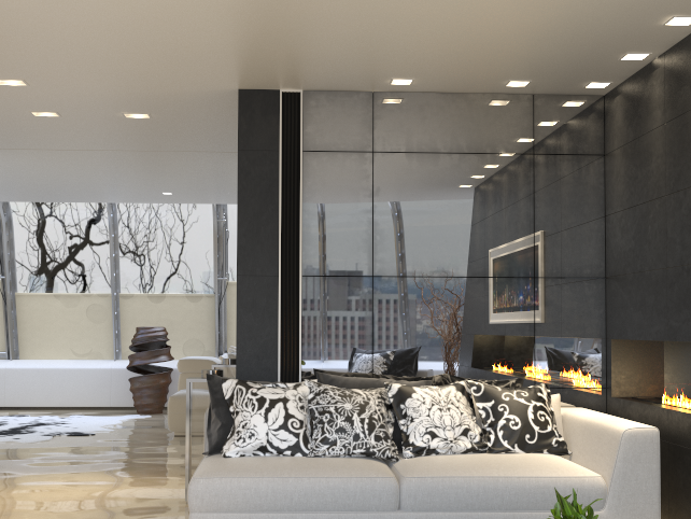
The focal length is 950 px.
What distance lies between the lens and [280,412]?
18.9 ft

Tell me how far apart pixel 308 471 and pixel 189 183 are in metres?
6.40

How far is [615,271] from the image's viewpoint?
661 cm

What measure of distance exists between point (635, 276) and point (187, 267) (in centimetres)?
912

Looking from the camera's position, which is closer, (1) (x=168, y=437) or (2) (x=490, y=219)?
(2) (x=490, y=219)

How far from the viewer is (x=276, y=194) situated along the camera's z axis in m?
6.68

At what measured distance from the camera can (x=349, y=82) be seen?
6.54m

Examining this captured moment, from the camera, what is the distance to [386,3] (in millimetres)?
4969

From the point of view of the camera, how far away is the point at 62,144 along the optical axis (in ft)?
28.8

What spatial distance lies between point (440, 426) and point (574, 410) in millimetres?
1090

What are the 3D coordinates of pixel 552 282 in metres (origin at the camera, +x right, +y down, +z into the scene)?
(1.46, 0.16, 6.77)

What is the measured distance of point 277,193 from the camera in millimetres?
6682

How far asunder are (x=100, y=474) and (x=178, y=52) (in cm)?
382

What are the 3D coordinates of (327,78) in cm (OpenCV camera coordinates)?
(-12, -121, 643)

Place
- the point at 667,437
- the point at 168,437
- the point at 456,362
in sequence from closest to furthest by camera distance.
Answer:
the point at 667,437
the point at 456,362
the point at 168,437

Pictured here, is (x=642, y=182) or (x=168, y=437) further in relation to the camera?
(x=168, y=437)

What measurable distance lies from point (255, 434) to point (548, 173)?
2820 mm

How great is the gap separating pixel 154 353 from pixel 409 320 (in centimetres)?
740

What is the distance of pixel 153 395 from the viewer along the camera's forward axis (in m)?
13.3

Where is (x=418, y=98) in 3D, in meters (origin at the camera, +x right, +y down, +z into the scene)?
(0.51, -1.14, 6.80)

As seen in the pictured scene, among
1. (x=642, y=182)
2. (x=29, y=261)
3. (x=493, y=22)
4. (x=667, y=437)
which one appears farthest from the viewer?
(x=29, y=261)

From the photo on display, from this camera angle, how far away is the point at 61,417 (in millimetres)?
12842

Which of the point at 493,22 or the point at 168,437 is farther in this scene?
the point at 168,437
